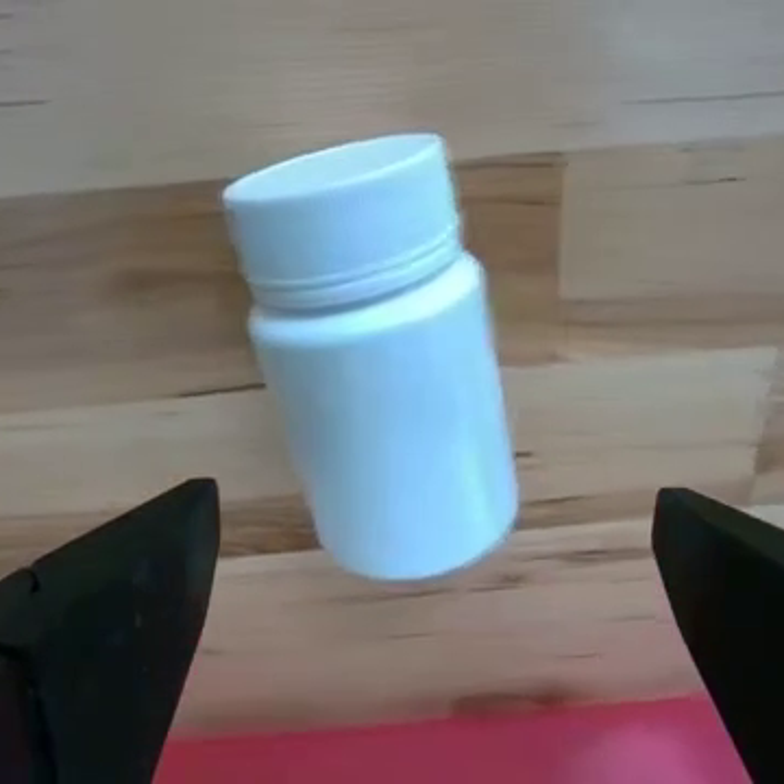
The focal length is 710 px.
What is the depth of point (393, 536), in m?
0.120
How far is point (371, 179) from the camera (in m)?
0.099
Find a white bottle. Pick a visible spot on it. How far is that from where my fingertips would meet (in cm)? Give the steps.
Where the fingertips would meet: pixel (447, 522), depth: about 11.0 cm
White bottle: pixel (373, 351), depth: about 10.6 cm
Ahead = object depth - fingertip depth = 10.6 - 11.0 = -0.4 cm
Right of the fingertips: about -1.1 cm
Down from the fingertips: about -2.6 cm
Distance = sqrt(ahead^2 + right^2 + down^2) = sqrt((-0.4)^2 + (-1.1)^2 + (-2.6)^2) = 2.9 cm
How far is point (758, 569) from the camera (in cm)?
8.2
